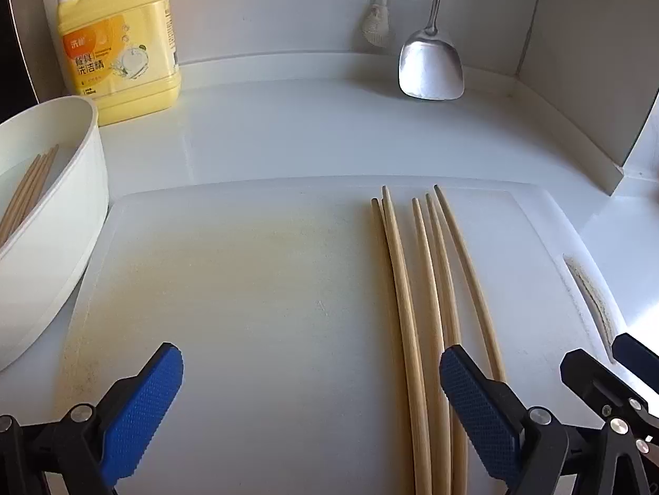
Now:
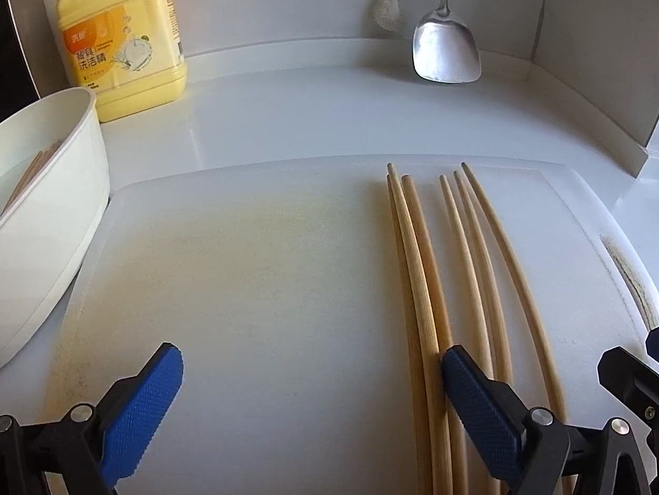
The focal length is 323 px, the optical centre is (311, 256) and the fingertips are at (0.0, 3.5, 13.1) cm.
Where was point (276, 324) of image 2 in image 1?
[268, 330]
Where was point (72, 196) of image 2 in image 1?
[78, 208]
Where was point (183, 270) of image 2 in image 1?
[183, 279]
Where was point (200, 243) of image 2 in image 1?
[198, 254]
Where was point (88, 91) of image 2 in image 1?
[88, 101]
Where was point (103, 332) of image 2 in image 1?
[112, 333]
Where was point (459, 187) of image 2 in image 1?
[430, 210]
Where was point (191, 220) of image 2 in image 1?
[189, 232]
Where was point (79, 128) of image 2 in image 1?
[86, 144]
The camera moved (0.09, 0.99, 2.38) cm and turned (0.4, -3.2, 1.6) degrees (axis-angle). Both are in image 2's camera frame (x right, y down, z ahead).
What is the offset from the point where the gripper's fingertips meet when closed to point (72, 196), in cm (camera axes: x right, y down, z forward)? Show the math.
Same point in image 1: (78, 208)
Lens distortion: too large to triangulate
Depth ~ 14.6 cm
Right of the camera ~ -13.8 cm
Down from the camera ~ -3.4 cm
From the fingertips = (right, down, depth) - fingertips = (-13.8, -3.4, 14.6) - (0.0, 3.5, 13.1) = (-13.8, -6.9, 1.5) cm
Between the fingers? no
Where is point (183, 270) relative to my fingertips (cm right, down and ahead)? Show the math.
Same point in image 1: (183, 279)
Lens distortion: too large to triangulate
Depth ~ 15.9 cm
Right of the camera ~ -6.7 cm
Down from the camera ~ 0.7 cm
From the fingertips = (right, down, depth) - fingertips = (-6.7, 0.7, 15.9) - (0.0, 3.5, 13.1) = (-6.7, -2.8, 2.8) cm
Between the fingers? no
